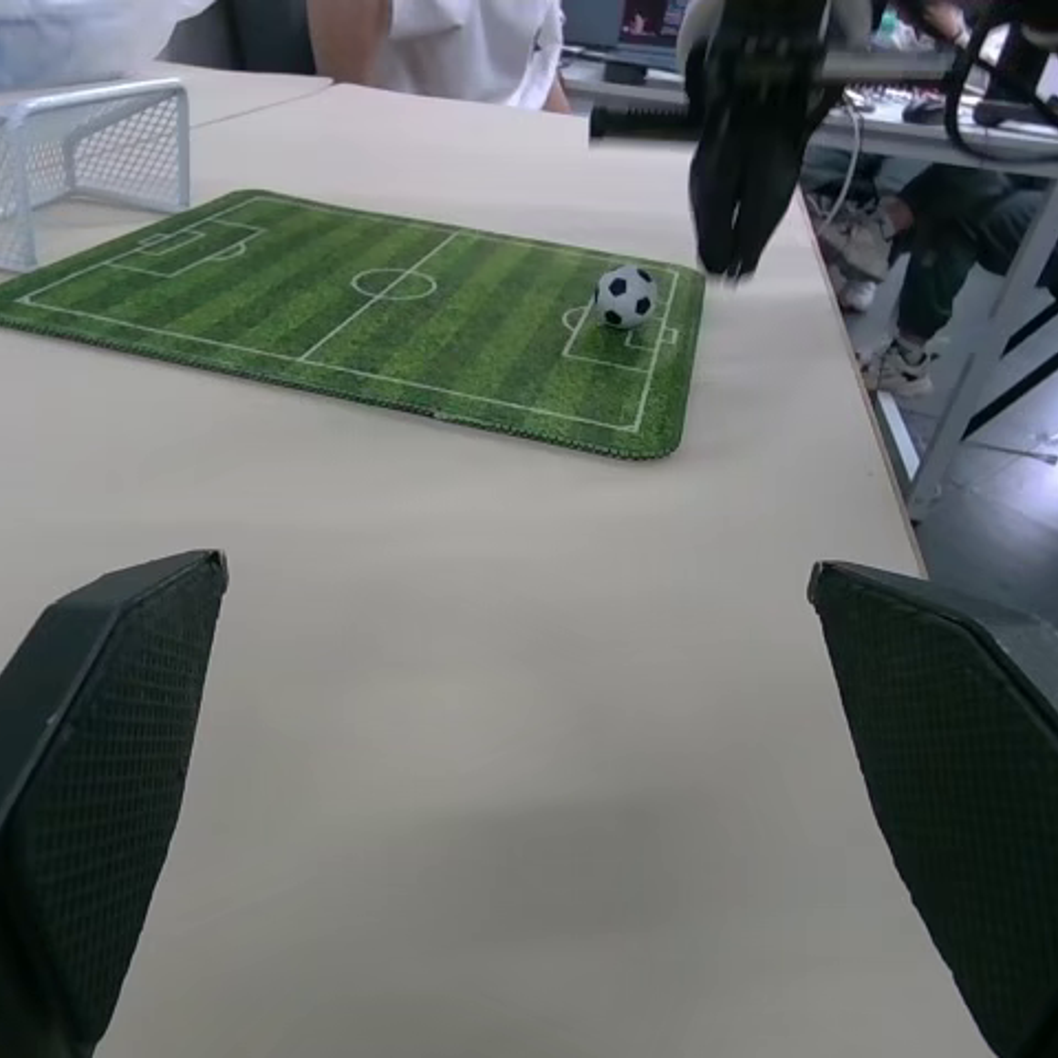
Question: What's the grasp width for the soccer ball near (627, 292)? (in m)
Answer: 0.021 m

